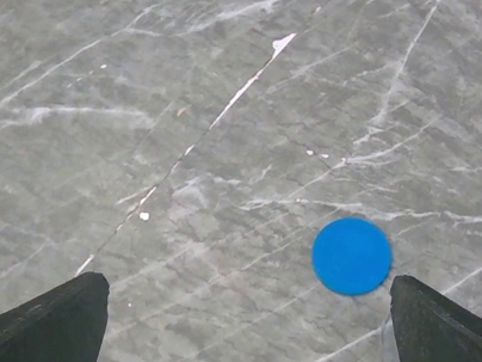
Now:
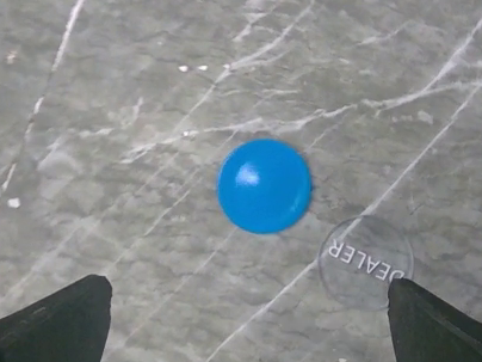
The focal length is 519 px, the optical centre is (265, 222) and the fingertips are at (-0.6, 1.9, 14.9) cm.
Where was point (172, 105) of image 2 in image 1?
[293, 176]
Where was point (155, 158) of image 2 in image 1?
[268, 212]
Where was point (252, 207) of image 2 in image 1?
[337, 270]
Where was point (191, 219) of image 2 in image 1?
[284, 266]
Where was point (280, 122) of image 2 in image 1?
[376, 211]
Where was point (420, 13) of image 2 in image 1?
out of view
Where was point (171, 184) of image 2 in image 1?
[275, 235]
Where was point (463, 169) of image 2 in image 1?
out of view
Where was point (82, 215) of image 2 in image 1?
[195, 240]
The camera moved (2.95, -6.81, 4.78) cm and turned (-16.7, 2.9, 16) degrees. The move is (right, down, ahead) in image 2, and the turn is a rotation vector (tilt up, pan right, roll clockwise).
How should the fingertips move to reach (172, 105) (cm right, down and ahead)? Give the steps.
In image 1: (293, 176)
Lens distortion: small
Without the rotation = (293, 176) rotated by (16.7, -2.9, -16) degrees = (231, 14)
Disparity in y = 14 - 105 = -91 px
Pixels from centre = 14 - 222 = -208 px
Depth = (focal length * move down - pixels from centre * move ahead) / disparity = (519 * (-6.81) - (-208) * 4.78) / (-91) = (-3534.39 - (-994.24)) / (-91) = -2540.15 / (-91) = 27.9 cm
Right of the camera = (x - centre x) * depth / focal length = (172 - 265) * 27.9 / 519 = -5.0 cm
Down from the camera = (y - centre y) * depth / focal length = (105 - 222) * 27.9 / 519 = -6.3 cm
From the fingertips = (right, down, depth) - fingertips = (-5.0, -6.3, 27.9) - (-0.6, 1.9, 14.9) = (-4.4, -8.2, 13.0) cm
If I closed now, would that point be between the fingertips? no
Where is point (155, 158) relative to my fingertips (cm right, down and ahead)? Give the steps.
In image 1: (268, 212)
Lens distortion: small
Without the rotation = (268, 212) rotated by (16.7, -2.9, -16) degrees = (216, 61)
Disparity in y = 61 - 158 = -97 px
Pixels from centre = 61 - 222 = -161 px
Depth = (focal length * move down - pixels from centre * move ahead) / disparity = (519 * (-6.81) - (-161) * 4.78) / (-97) = (-3534.39 - (-769.58)) / (-97) = -2764.81 / (-97) = 28.5 cm
Right of the camera = (x - centre x) * depth / focal length = (155 - 265) * 28.5 / 519 = -6.0 cm
Down from the camera = (y - centre y) * depth / focal length = (158 - 222) * 28.5 / 519 = -3.5 cm
From the fingertips = (right, down, depth) - fingertips = (-6.0, -3.5, 28.5) - (-0.6, 1.9, 14.9) = (-5.4, -5.4, 13.6) cm
If I closed now, would that point be between the fingertips? no
